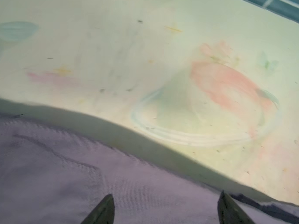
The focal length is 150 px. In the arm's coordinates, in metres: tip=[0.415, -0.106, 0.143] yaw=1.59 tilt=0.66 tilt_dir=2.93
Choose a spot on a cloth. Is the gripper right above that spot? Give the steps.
Cloth: pixel (29, 176)
Going straight down, the gripper lands at: (148, 166)
Offset right in the picture ≈ -0.160 m
Offset up in the picture ≈ -0.008 m
Picture right, in the arm's axes = (cos(yaw), sin(yaw)) = (cos(1.59), sin(1.59)) = (-0.019, 1.000)
Picture up, in the arm's axes = (-sin(yaw), cos(yaw)) = (-1.000, -0.019)
Move = offset right × picture right + offset up × picture up = -0.160 × (-0.019, 1.000) + (-0.008) × (-1.000, -0.019) = (0.011, -0.160) m
Target = tip + move = (0.415, -0.106) + (0.011, -0.160) = (0.426, -0.266) m
Distance to move = √(0.011² + (-0.160)²) = 0.160 m
Lined up (within 0.02 m)? 0.160 ≥ 0.02, so no
